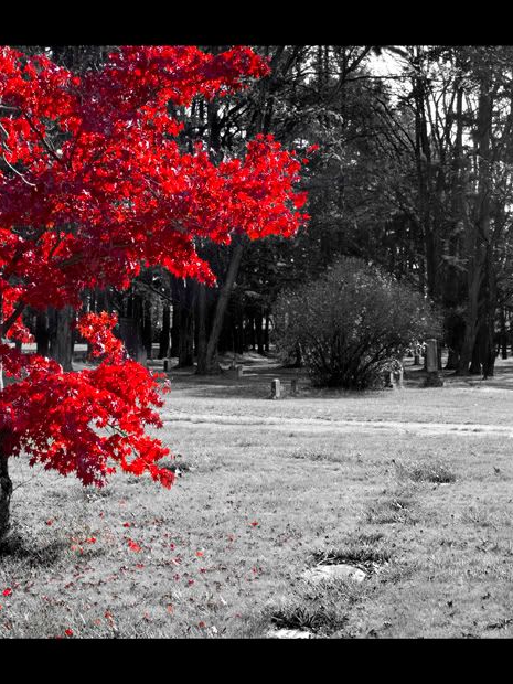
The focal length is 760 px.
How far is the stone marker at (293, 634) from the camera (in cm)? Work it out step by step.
Opposite edges: (267, 632), (314, 635)
Actual size parallel to the image plane ~ 27.7 cm
Size in pixels = sqrt((314 - 267)**2 + (635 - 632)**2) = 47 px
Distance = focal length * actual size / size in pixels = 760 * 27.7 / 47 = 447.9 cm
